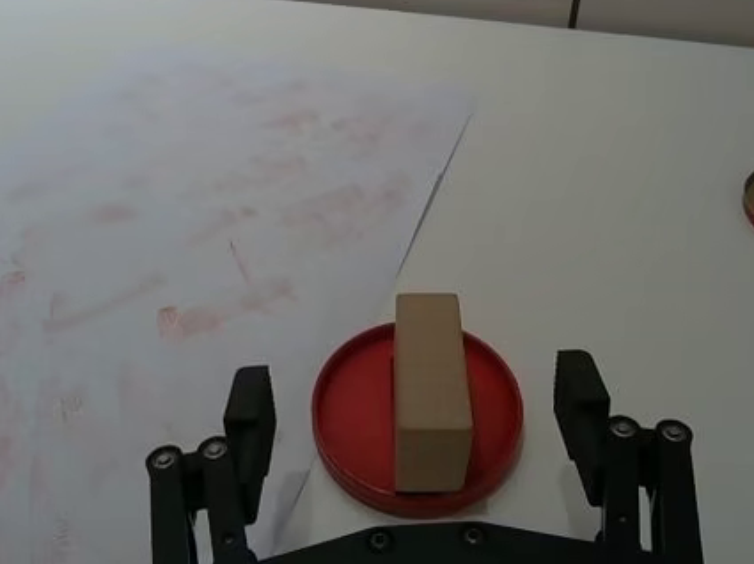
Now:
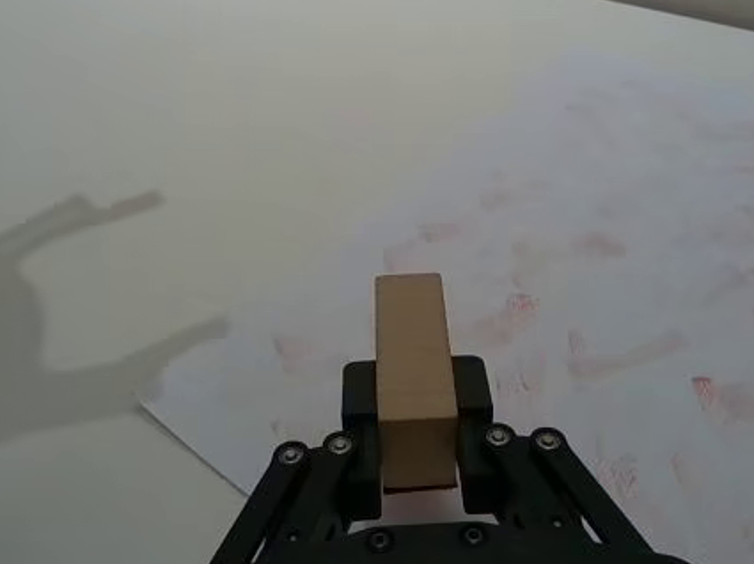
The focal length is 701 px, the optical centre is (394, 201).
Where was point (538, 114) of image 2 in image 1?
[83, 104]
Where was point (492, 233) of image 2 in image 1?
[4, 221]
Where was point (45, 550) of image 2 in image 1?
out of view
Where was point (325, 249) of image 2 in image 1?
out of view
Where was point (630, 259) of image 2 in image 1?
[132, 220]
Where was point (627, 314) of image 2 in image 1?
[114, 268]
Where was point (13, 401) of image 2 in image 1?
out of view
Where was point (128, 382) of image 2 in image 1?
out of view
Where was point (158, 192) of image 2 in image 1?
out of view
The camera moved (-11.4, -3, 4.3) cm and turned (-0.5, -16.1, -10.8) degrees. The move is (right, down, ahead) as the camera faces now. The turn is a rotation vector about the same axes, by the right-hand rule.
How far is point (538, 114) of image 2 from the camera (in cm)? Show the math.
Match in image 1: (83, 104)
Lens distortion: small
Corrected for the turn = (83, 104) rotated by (0.5, 16.1, 10.8) degrees = (318, 70)
Parallax in x = 318 − 538 = -220 px
Pixels from centre = 318 − 394 = -76 px
Depth = (focal length × move right − pixels from centre × move ahead) ÷ parallax = (701 × (-11.4) − (-76) × 4.3) ÷ (-220) = (-7991.4 − (-326.8)) ÷ (-220) = -7664.6 ÷ (-220) = 34.8 cm
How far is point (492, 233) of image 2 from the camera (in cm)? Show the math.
Match in image 1: (4, 221)
Lens distortion: small
Corrected for the turn = (4, 221) rotated by (0.5, 16.1, 10.8) degrees = (235, 165)
Parallax in x = 235 − 492 = -257 px
Pixels from centre = 235 − 394 = -159 px
Depth = (focal length × move right − pixels from centre × move ahead) ÷ parallax = (701 × (-11.4) − (-159) × 4.3) ÷ (-257) = (-7991.4 − (-683.7)) ÷ (-257) = -7307.7 ÷ (-257) = 28.4 cm
